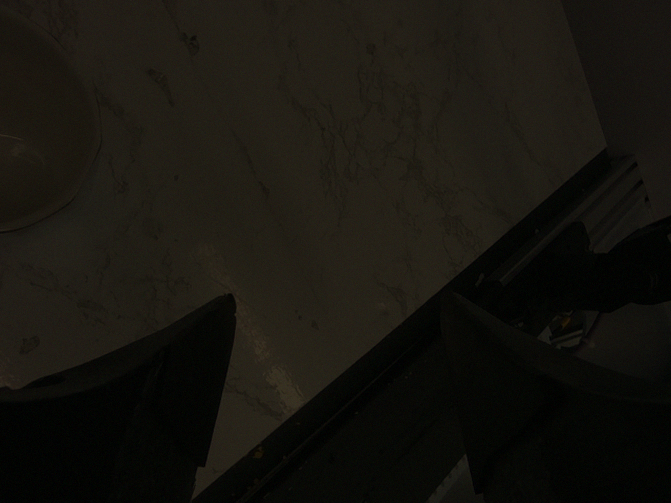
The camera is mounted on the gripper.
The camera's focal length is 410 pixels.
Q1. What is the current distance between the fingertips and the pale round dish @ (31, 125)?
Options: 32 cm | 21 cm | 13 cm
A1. 21 cm

